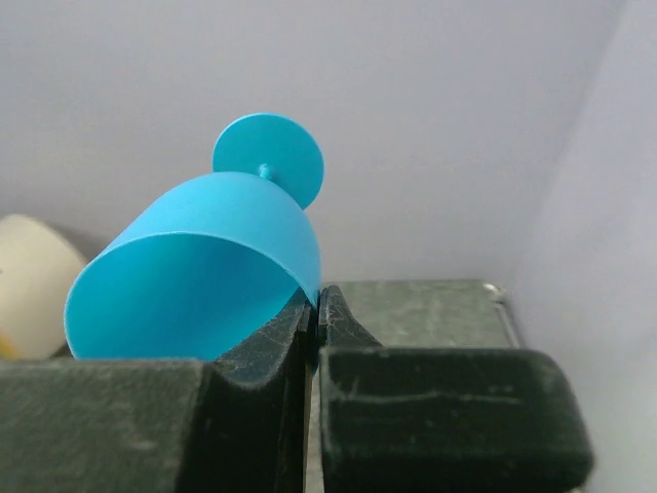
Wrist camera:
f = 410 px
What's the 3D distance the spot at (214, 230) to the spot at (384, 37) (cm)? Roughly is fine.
54

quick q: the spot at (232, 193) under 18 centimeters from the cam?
Yes.

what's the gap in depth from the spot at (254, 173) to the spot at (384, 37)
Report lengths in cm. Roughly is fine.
31

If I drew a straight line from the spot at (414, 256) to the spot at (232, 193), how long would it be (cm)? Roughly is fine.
75

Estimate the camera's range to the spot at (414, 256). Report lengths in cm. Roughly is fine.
87

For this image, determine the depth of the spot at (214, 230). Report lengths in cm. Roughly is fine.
12

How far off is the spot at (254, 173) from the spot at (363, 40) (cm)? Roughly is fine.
40

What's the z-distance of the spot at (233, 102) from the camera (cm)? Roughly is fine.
62

